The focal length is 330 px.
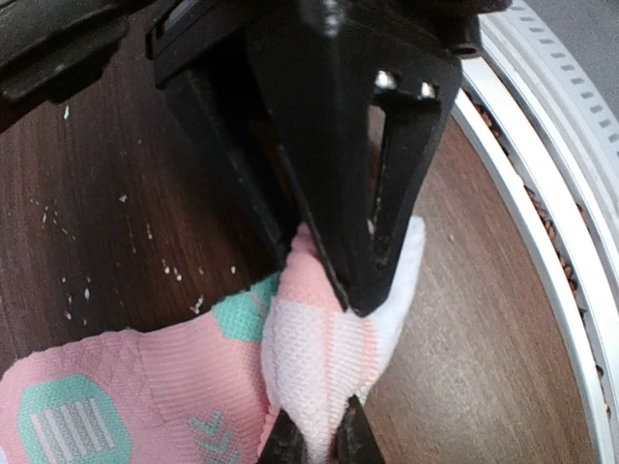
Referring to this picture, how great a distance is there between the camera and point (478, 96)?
145mm

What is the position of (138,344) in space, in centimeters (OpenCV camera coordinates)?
(-7.0, 4.0, 10.9)

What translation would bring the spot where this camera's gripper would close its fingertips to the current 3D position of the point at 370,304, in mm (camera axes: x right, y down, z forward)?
(15, -34, 2)

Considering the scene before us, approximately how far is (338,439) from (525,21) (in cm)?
26.2

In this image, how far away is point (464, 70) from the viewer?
148 mm

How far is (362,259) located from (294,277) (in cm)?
2.0

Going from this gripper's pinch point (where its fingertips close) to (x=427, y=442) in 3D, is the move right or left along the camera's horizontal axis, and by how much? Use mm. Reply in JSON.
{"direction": "right", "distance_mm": 43}

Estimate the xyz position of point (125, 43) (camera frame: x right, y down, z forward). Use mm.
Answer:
(-115, -118, 146)

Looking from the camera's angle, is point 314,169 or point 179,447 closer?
point 314,169

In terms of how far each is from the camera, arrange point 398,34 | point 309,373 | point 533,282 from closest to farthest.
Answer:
point 398,34 < point 309,373 < point 533,282

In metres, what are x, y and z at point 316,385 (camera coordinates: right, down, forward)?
(0.000, 0.037, 0.079)

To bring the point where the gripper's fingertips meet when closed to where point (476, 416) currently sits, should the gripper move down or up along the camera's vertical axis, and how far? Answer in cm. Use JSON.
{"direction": "down", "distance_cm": 2.0}

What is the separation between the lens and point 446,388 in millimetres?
114

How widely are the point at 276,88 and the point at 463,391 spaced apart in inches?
4.96

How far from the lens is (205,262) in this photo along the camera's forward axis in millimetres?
122

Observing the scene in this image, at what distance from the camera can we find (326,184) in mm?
68

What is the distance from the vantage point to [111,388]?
10.3 centimetres

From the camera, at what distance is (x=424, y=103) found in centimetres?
8.2

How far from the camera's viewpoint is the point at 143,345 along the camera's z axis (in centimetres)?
10.9

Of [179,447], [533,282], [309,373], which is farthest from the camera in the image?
[533,282]

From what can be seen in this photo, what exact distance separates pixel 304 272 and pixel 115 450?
111 millimetres

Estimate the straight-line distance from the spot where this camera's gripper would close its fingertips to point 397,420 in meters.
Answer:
0.04

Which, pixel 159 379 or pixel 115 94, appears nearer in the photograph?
pixel 159 379

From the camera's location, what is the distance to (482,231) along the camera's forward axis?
0.13 metres

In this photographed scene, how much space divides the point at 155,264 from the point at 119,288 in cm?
2.0

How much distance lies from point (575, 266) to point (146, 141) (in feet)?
0.71

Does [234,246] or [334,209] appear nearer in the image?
[334,209]
